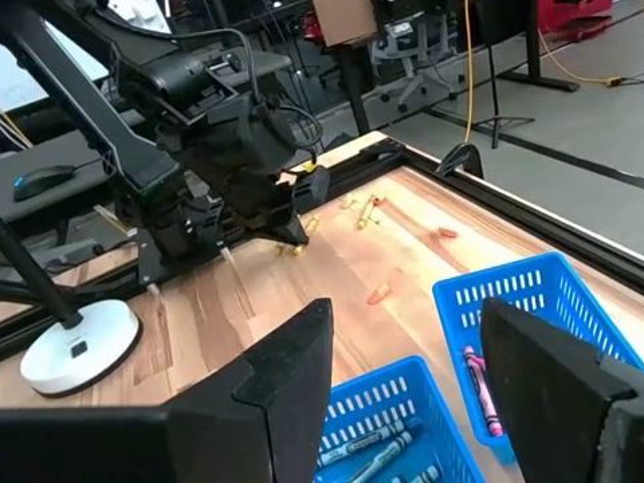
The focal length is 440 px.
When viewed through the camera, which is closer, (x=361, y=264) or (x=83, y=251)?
(x=361, y=264)

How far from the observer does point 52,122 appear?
107.11 inches

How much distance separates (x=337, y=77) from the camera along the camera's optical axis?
3.557 meters

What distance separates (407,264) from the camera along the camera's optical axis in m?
0.495

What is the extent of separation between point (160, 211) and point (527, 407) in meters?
0.579

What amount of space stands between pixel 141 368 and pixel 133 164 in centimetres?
24.0

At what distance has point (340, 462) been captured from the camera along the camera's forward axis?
32.7 centimetres

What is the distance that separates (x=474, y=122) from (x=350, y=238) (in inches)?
95.36

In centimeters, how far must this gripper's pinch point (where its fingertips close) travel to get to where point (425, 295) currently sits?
35.0

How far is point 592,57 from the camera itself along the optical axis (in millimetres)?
2960

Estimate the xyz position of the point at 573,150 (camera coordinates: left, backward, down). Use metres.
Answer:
(-1.295, -2.096, -0.468)

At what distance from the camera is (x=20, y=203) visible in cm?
94.2

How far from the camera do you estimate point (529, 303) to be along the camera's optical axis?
14.46 inches

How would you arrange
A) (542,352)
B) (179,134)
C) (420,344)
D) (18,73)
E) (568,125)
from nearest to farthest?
1. (542,352)
2. (420,344)
3. (179,134)
4. (568,125)
5. (18,73)

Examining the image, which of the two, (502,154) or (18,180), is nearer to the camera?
(18,180)

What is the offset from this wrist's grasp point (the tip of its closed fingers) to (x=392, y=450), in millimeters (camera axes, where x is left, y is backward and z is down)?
(-29, -208, 135)

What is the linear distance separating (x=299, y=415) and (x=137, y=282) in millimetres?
609

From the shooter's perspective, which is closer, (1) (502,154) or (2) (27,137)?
(1) (502,154)

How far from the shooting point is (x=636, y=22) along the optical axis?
10.719 feet

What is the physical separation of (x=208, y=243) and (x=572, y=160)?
2.023 metres

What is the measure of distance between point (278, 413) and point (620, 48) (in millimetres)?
3893

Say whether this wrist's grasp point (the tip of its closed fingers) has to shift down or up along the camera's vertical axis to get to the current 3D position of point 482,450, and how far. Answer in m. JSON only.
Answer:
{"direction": "down", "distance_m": 0.131}

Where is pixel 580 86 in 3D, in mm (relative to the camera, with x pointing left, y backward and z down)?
(-1691, -2654, -1018)

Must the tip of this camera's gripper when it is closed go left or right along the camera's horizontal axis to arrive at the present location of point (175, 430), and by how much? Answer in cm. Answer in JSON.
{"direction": "left", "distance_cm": 3.5}

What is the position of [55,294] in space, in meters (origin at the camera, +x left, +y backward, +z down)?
(0.310, -0.546, 0.062)

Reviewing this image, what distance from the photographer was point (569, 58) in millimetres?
3068

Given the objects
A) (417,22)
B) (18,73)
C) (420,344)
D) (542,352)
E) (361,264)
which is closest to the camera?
(542,352)
